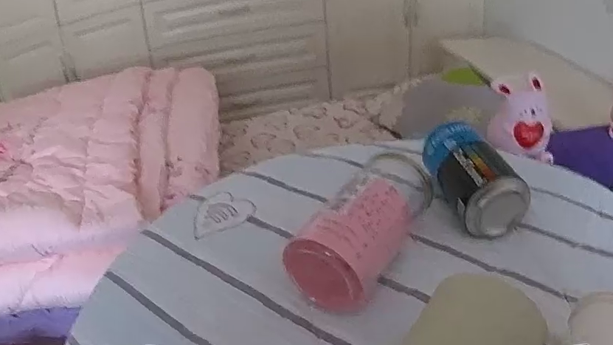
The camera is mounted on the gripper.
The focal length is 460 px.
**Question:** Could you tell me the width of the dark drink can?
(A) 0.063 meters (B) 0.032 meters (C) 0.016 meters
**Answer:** A

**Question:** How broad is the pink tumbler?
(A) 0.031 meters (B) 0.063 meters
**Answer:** B

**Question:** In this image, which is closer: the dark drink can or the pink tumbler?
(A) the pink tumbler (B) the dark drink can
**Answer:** A

